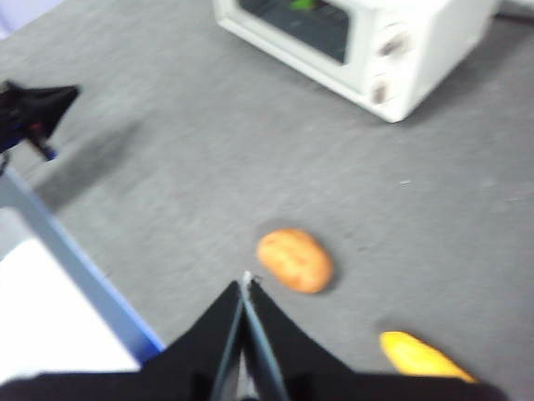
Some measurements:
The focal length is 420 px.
Cutting the photo along a vertical line between the corn and the potato, which half, left or right, would the potato end up in?
Left
With x increasing to the right across the image, is the x-coordinate of the corn greater than that of the potato?
Yes
